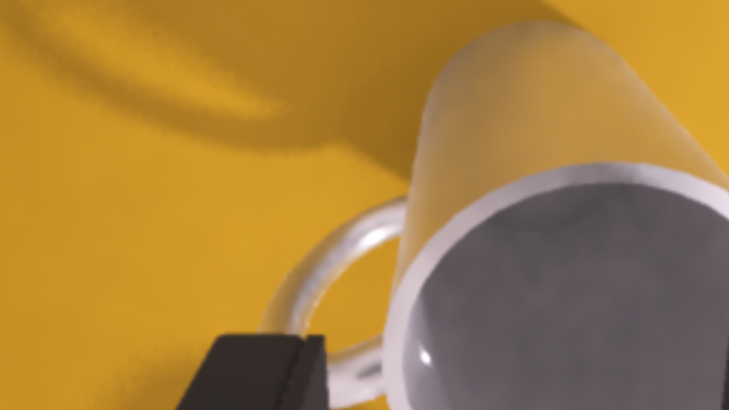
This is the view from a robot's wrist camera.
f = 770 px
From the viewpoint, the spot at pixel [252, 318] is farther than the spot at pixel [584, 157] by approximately 148 mm.
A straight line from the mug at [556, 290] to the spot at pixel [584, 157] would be 94 mm long.
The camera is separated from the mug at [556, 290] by 193 mm.
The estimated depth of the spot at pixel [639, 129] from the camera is 117 mm.
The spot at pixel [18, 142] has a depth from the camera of 238 mm.
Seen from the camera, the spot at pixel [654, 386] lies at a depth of 147 mm.
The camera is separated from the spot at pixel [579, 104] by 128 mm.
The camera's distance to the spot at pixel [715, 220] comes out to 144 mm.
